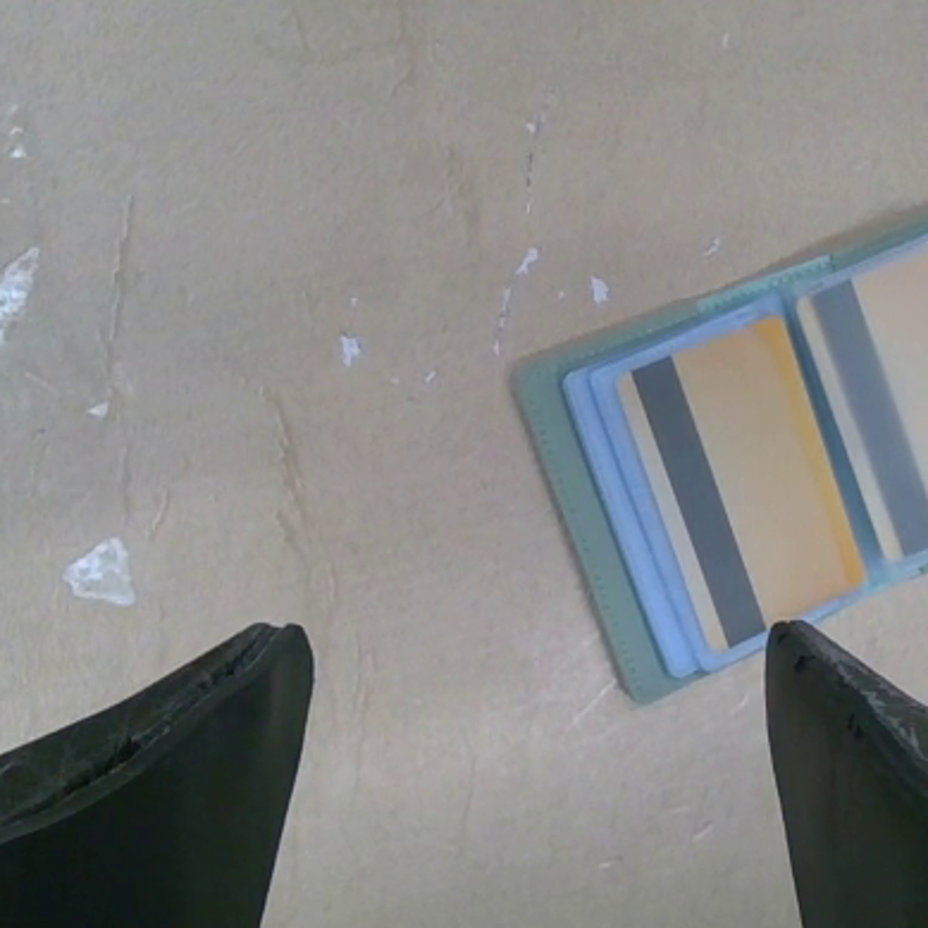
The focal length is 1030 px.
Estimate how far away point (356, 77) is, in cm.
26.7
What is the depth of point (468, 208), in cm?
27.7
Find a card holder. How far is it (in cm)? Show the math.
Pixel: (793, 432)
Edges: (760, 278), (876, 588)
Apparent size = sqrt((876 - 760)**2 + (588 - 278)**2) = 331 px
True size ~ 10.0 cm
Distance from the camera = focal length * true size / apparent size = 1030 * 10.0 / 331 = 31.1 cm
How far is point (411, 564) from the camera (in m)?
0.281
